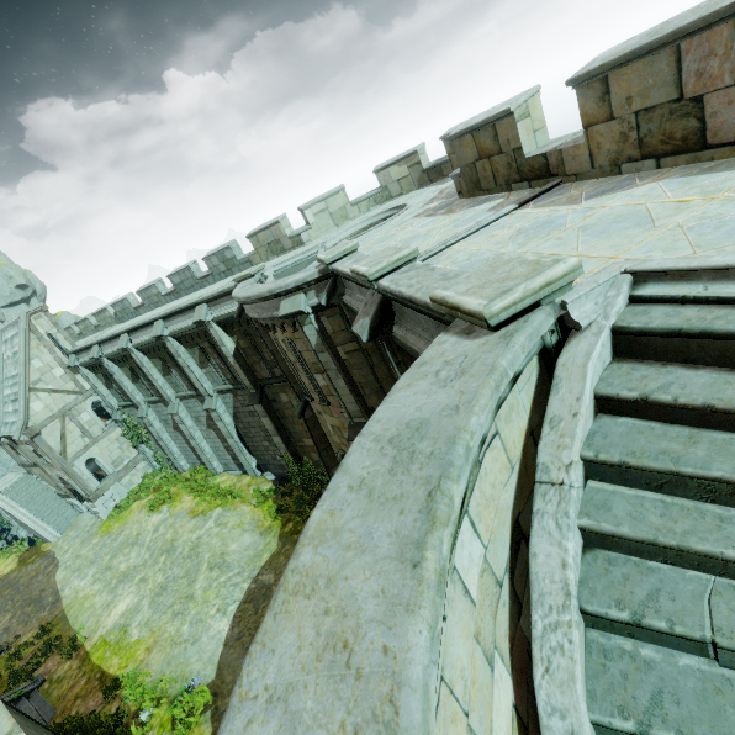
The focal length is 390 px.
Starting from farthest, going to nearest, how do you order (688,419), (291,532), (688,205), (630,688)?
1. (291,532)
2. (688,205)
3. (688,419)
4. (630,688)

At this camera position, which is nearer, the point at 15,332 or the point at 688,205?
the point at 688,205

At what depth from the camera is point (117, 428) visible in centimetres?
2725

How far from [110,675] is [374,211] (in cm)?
2082

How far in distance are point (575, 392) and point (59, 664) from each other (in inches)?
934

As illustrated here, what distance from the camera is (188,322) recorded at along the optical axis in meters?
17.9

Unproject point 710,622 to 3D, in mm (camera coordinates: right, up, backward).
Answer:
(1950, -1447, -2325)

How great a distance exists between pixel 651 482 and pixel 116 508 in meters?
31.2

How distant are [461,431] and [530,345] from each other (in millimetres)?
1126

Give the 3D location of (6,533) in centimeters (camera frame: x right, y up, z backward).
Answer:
(-2919, -1338, -3122)

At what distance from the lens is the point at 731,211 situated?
351cm

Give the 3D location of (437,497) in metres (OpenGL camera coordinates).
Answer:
(0.35, -0.66, -2.03)

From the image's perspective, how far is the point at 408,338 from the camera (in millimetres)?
6031

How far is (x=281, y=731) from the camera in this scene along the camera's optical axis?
1.42 meters

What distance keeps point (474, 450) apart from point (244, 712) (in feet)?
5.36

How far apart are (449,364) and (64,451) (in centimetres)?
2969

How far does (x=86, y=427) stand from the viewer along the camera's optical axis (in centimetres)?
2573

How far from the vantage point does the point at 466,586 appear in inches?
92.2

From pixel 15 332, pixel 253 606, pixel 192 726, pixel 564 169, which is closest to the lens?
pixel 564 169

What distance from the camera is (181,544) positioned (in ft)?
64.1

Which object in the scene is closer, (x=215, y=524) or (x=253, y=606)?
(x=253, y=606)

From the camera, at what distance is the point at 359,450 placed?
2644 mm

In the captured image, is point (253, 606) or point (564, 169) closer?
point (564, 169)
